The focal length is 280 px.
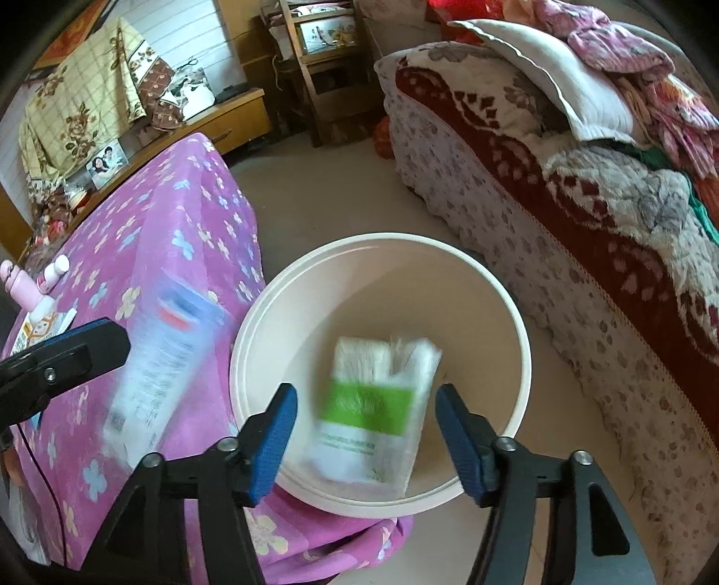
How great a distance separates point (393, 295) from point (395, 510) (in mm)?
251

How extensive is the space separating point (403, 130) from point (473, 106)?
0.334 meters

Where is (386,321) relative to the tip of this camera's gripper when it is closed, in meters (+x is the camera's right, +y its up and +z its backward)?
(0.033, 0.034, -0.266)

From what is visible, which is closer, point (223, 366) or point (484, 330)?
point (223, 366)

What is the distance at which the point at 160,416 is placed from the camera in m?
0.132

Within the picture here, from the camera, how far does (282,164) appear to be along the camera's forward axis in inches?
46.93

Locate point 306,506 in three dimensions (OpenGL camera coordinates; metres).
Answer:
(-0.046, -0.155, -0.190)

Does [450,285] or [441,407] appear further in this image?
[450,285]

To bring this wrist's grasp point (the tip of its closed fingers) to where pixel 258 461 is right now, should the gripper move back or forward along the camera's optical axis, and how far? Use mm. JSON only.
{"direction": "back", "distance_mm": 59}

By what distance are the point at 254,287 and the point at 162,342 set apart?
0.332 m

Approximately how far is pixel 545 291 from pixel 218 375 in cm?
54.3

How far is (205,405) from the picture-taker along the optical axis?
159mm

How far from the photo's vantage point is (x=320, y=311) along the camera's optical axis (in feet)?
1.132

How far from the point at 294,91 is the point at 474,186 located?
1286 millimetres

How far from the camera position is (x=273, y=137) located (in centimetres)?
135.4

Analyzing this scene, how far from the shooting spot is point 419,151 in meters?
0.640

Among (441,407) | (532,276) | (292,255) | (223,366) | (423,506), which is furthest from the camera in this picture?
(292,255)

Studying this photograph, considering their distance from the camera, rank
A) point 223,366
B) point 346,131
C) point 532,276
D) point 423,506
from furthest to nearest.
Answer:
1. point 346,131
2. point 532,276
3. point 223,366
4. point 423,506

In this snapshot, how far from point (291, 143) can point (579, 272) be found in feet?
5.127

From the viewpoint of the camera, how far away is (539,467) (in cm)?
6.3

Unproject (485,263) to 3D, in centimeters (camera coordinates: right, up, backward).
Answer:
(31.8, 14.5, -65.8)

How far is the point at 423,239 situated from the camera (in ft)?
0.887

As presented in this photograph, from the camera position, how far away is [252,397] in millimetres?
238

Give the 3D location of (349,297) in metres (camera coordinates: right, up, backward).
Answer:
(-0.016, 0.028, -0.352)

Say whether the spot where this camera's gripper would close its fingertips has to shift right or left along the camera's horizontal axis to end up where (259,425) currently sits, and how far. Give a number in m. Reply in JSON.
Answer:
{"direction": "left", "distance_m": 0.036}

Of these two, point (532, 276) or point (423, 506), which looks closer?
point (423, 506)

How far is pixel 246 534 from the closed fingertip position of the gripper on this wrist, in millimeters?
89
